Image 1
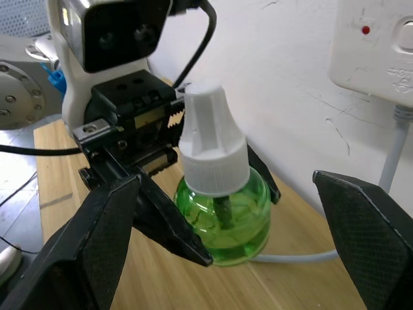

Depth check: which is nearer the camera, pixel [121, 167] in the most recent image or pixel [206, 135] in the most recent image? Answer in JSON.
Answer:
{"estimate": "pixel [206, 135] in the most recent image"}
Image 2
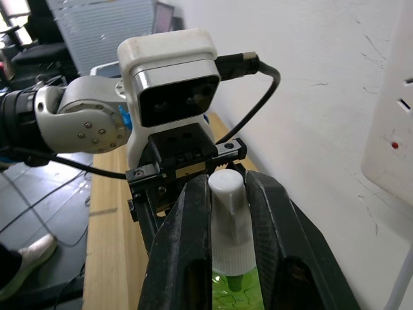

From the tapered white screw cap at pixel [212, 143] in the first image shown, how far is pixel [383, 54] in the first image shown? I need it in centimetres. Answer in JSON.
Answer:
{"estimate_cm": 11.8}
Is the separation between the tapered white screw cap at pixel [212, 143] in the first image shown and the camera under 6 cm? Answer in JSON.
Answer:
{"estimate": false}
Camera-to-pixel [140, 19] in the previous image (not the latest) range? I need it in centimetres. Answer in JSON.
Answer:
{"estimate_cm": 11.3}
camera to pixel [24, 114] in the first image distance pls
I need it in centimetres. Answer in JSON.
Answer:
{"estimate_cm": 19.6}
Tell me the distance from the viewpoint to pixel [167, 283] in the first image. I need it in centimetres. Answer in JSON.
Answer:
{"estimate_cm": 32.3}
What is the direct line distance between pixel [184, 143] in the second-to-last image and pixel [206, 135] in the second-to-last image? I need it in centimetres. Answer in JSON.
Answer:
{"estimate_cm": 1.2}
